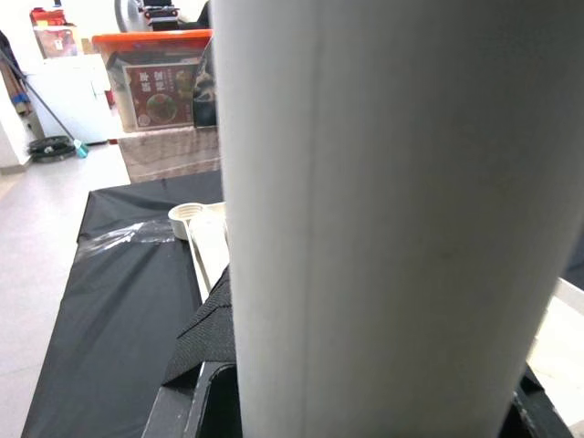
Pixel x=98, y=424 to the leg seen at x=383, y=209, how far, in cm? ~36.0 cm.
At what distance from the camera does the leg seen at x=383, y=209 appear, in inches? ~1.7 in.
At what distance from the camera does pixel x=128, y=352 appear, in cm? ~37.2 cm.
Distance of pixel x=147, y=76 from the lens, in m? ~1.115 m.
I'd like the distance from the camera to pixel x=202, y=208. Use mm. ~568 mm.
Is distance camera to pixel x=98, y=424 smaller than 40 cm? Yes.
